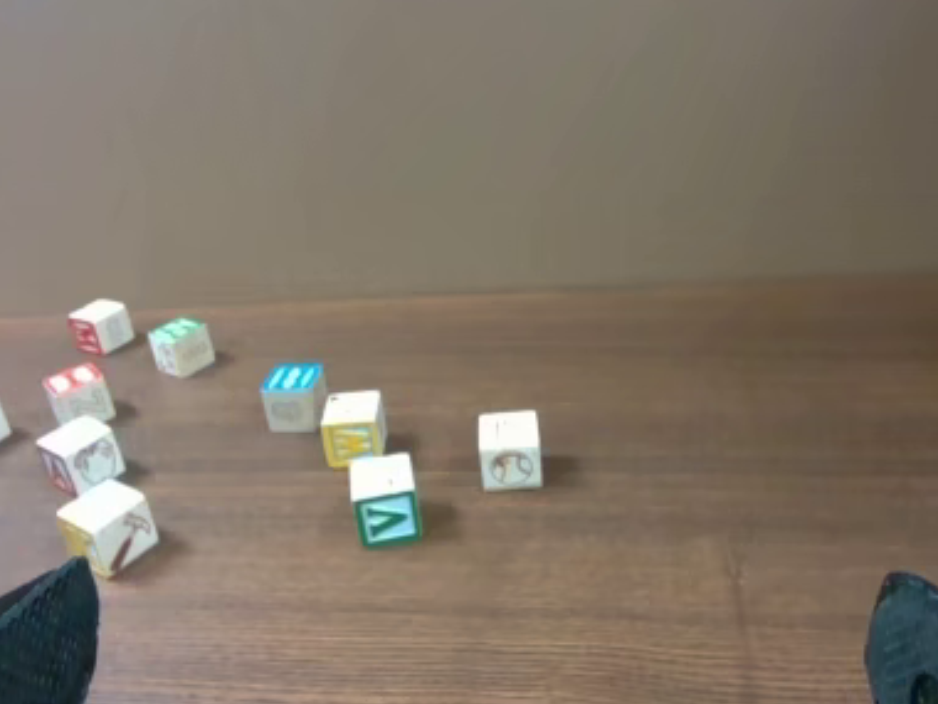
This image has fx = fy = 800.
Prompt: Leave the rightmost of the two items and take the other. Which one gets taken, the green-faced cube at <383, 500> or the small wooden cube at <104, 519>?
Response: the small wooden cube

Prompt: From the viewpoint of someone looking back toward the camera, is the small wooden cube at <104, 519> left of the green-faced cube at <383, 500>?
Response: no

